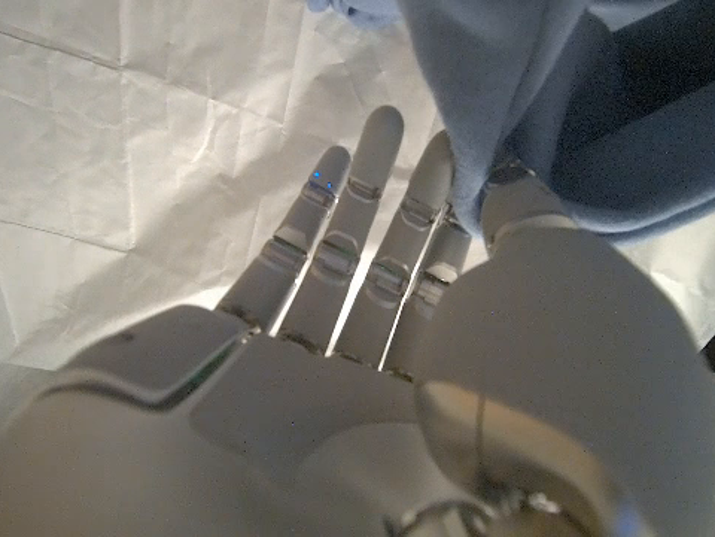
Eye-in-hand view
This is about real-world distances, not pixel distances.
- the point at (128, 72) to the point at (265, 227) straight line: 11 inches.
- depth reading for the point at (52, 343): 30 inches.
- lens-to-point at (265, 227) distance: 23 inches.
- range to the point at (362, 94): 21 inches.
- range to the point at (128, 72): 21 inches.
